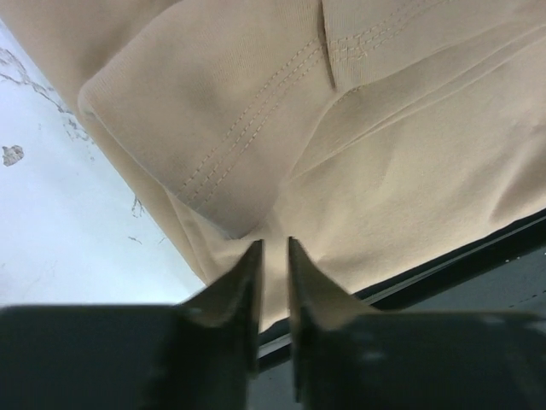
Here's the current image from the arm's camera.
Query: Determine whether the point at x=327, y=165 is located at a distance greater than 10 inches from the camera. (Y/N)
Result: N
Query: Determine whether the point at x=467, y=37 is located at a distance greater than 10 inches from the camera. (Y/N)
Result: N
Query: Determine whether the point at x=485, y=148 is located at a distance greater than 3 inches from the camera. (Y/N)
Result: Y
